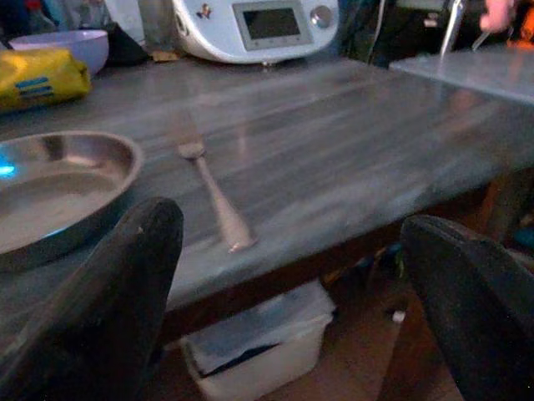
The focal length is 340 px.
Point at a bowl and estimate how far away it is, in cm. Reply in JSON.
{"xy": [95, 53], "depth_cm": 53.7}
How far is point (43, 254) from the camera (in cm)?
18.6
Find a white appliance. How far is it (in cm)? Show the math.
Location: (227, 31)
Endpoints: (178, 31), (335, 31)
Span in the image = 335 − 178 = 157 px
Real span ≈ 27.3 cm
Depth = focal length × real span / span in the image = 340 × 27.3 / 157 = 59.1 cm
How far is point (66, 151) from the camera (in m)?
0.273
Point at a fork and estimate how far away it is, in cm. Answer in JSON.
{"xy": [238, 236], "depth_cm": 21.6}
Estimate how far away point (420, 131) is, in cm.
33.9
